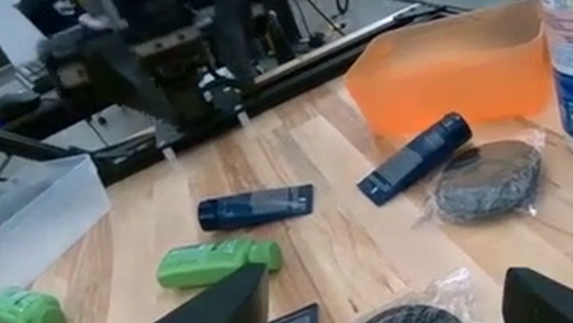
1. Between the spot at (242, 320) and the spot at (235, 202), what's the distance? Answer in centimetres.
42.4
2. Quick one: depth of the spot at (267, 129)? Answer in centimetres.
70.7
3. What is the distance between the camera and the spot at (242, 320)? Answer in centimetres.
8.6
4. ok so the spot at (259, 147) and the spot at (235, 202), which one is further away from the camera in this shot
spot at (259, 147)
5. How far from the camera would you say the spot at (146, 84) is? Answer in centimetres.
40.2
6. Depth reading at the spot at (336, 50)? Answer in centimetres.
82.6
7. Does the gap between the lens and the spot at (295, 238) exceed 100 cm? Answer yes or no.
no
